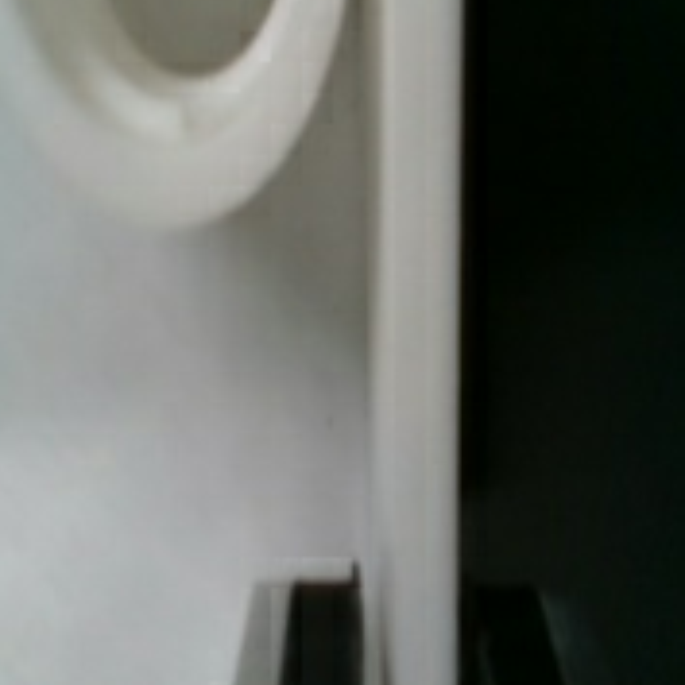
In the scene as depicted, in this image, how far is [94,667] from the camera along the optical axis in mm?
89

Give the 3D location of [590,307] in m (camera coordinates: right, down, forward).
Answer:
(0.037, -0.003, 0.090)

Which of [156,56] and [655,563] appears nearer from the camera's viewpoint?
[156,56]

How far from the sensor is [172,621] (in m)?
0.088

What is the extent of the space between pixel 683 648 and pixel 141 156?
3.81 inches

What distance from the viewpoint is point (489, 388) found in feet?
0.294

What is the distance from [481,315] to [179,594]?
48 mm

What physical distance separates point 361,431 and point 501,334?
2.3cm

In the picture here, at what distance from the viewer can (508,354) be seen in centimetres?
9.0

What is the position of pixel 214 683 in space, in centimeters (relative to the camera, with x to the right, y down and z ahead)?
(-1.8, 2.7, 9.0)

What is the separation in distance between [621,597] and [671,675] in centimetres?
1.6

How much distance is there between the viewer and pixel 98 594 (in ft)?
0.285

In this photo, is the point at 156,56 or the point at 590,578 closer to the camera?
the point at 156,56

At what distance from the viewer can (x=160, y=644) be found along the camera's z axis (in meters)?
0.089

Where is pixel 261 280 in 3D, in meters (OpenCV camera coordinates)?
(-0.010, -0.004, 0.079)

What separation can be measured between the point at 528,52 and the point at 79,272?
2.35 inches

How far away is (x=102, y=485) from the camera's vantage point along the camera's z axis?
0.274 feet

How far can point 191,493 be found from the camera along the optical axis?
0.084 metres

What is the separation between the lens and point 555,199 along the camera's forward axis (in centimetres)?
8.4
